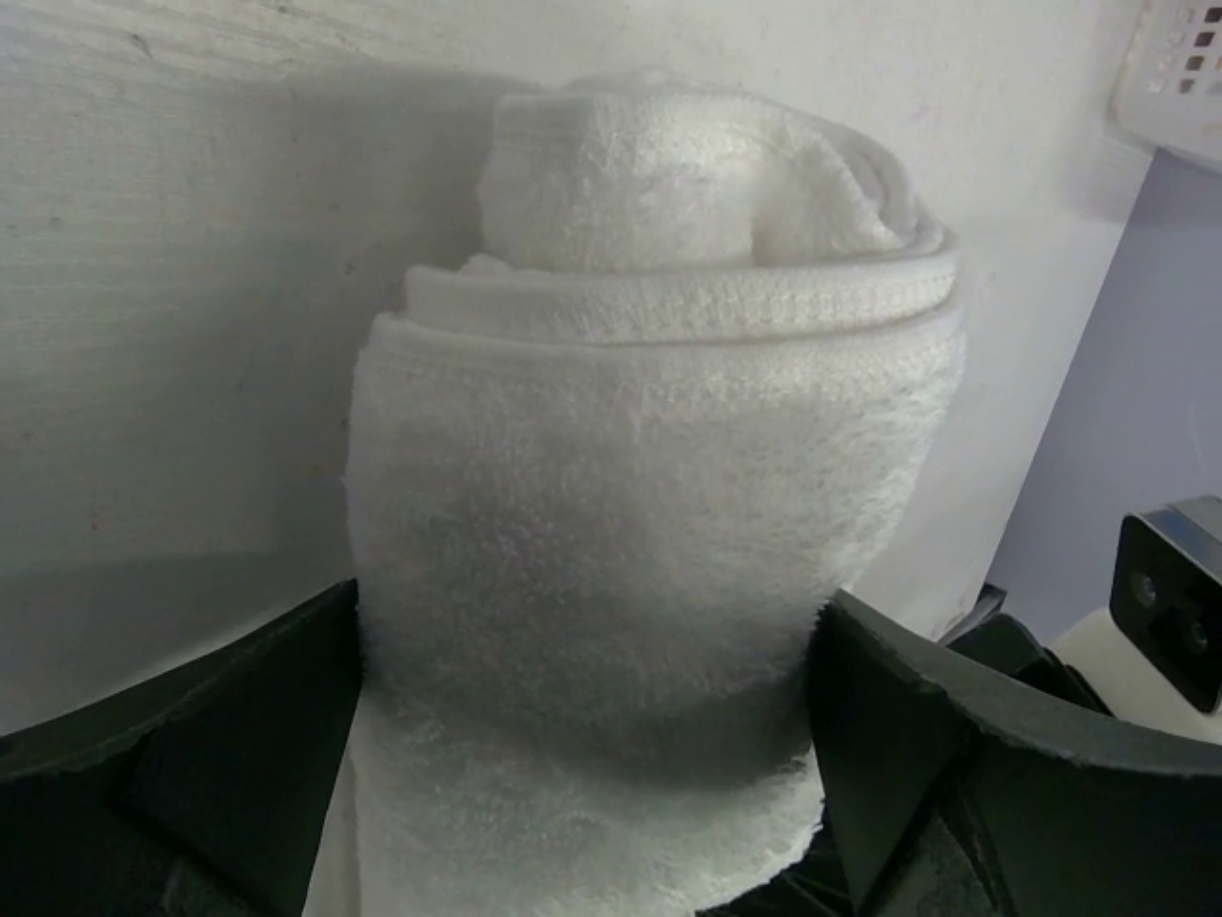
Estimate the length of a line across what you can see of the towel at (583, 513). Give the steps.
Real size ~ 7.8 cm
Endpoints: (351, 439), (831, 593)
Apparent size = sqrt((831 - 351)**2 + (593 - 439)**2) = 504 px
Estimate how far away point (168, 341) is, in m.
0.117
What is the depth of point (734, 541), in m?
0.109
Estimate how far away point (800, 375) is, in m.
0.101
